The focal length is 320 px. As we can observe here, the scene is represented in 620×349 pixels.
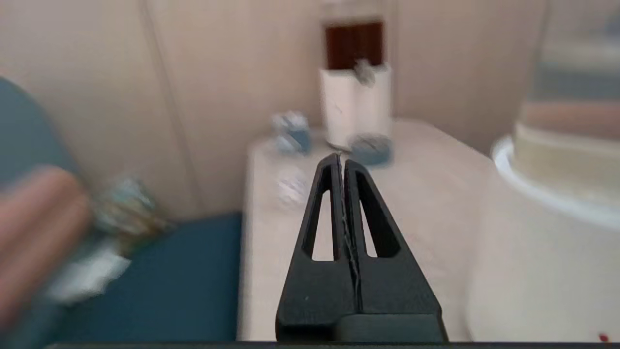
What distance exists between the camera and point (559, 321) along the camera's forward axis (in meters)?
0.248

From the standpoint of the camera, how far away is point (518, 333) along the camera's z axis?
277 millimetres
